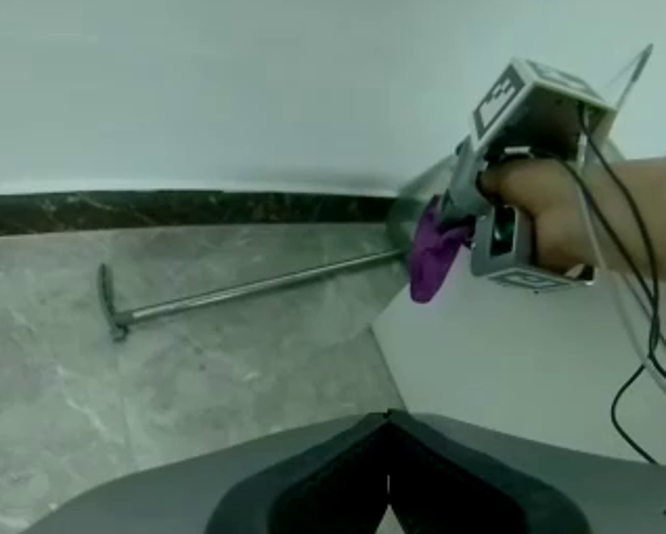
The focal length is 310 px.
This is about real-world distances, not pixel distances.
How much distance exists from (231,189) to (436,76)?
0.415 meters

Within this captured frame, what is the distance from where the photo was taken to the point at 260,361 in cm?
50.6

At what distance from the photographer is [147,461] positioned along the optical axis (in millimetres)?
362

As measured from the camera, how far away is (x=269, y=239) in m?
0.654

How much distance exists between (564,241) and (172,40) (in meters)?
0.446

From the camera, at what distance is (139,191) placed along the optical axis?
480 millimetres

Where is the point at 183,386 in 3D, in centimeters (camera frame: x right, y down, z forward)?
(-22.1, 17.4, 43.7)

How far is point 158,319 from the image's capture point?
0.475 m

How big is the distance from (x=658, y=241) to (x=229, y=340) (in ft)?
1.749

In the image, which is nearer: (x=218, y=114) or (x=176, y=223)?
(x=218, y=114)

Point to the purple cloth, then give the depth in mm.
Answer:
[434, 252], 319 mm

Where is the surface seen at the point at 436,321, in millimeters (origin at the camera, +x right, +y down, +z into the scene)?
(156, 84, 460)

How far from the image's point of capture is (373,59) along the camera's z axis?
41.8 centimetres

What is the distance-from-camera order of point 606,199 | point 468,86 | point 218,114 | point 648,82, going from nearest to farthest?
point 606,199 < point 218,114 < point 468,86 < point 648,82

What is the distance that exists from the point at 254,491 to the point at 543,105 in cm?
23.7

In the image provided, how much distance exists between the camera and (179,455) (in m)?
0.382

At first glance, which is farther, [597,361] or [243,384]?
[243,384]

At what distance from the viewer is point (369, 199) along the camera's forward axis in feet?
2.400
